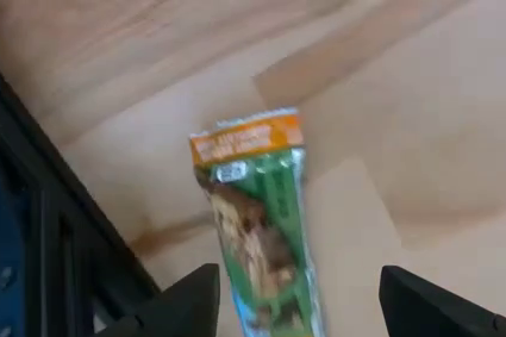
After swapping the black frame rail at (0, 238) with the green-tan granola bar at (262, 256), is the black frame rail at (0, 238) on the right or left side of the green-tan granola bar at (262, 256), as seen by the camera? Right
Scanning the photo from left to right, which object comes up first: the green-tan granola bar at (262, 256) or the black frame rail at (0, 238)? The black frame rail
